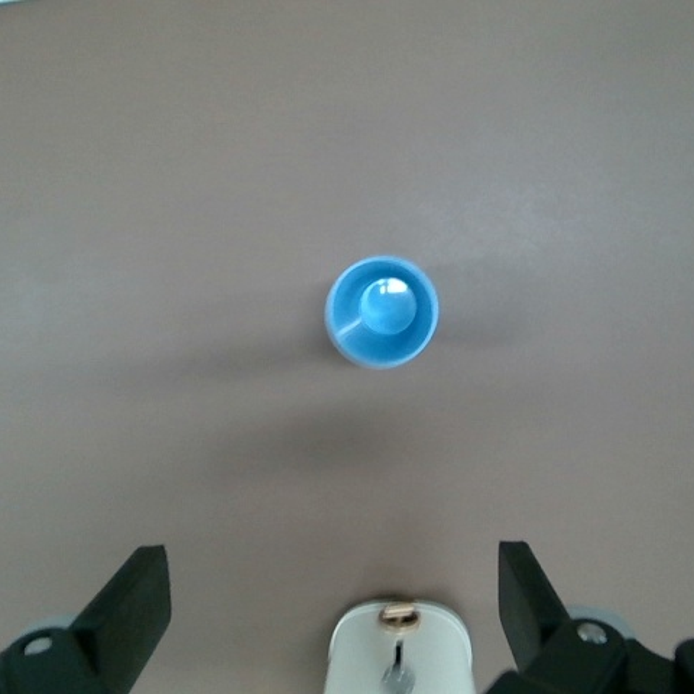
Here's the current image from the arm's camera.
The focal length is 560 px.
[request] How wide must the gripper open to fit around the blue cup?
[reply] That'd be about 8.6 centimeters.
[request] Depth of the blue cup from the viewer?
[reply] 50.0 centimeters, roughly.
